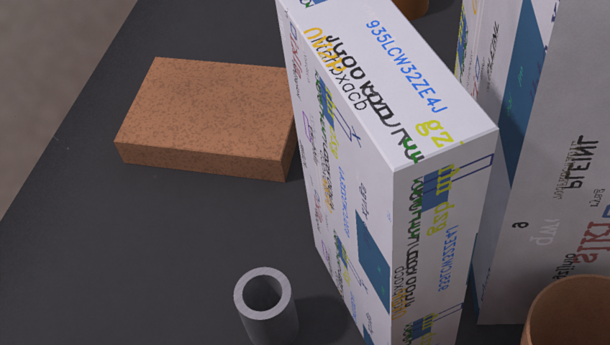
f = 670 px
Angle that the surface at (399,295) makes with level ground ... 90°
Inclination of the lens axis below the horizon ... 53°
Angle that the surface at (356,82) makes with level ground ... 0°
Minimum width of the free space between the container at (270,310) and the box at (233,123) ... 0.089 metres
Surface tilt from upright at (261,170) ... 0°
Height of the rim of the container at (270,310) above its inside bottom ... 0.040 metres
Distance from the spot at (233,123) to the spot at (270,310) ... 0.154 metres
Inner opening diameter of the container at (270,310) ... 0.022 metres
